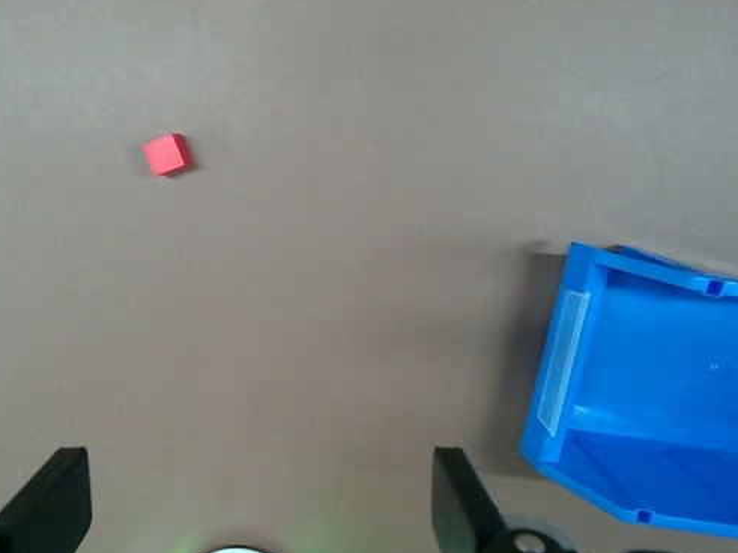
For my lab report, what is the width of the red cube at [166, 154]?
Answer:
Approx. 45 mm.
how far away is the red cube at [166, 154] from the blue bin at [653, 409]
Answer:
Approx. 620 mm.
